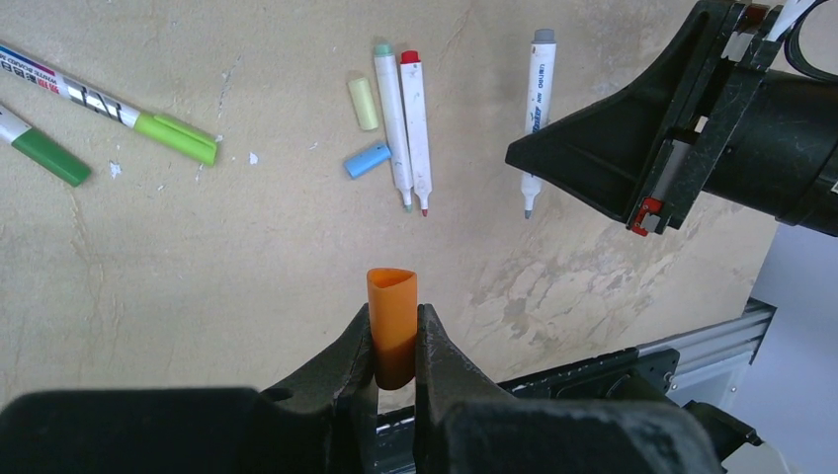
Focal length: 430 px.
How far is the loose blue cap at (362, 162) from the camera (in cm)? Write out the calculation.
Real size ≈ 3.1 cm
Opposite edges: (347, 171), (388, 148)
Size in the image = sqrt((388 - 347)^2 + (171 - 148)^2) = 47 px
Depth = focal length * real size / size in the image = 430 * 3.1 / 47 = 28.4 cm
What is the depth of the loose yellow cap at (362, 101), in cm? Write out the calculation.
Real size ≈ 3.2 cm
Opposite edges: (357, 78), (370, 130)
Size in the image = sqrt((370 - 357)^2 + (130 - 78)^2) = 54 px
Depth = focal length * real size / size in the image = 430 * 3.2 / 54 = 25.5 cm
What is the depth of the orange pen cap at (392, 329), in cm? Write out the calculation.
Real size ≈ 3.0 cm
Opposite edges: (392, 269), (392, 389)
Size in the image = 389 - 269 = 120 px
Depth = focal length * real size / size in the image = 430 * 3.0 / 120 = 10.8 cm
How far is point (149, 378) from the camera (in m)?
0.28
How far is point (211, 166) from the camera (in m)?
0.24
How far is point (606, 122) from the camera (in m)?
0.21
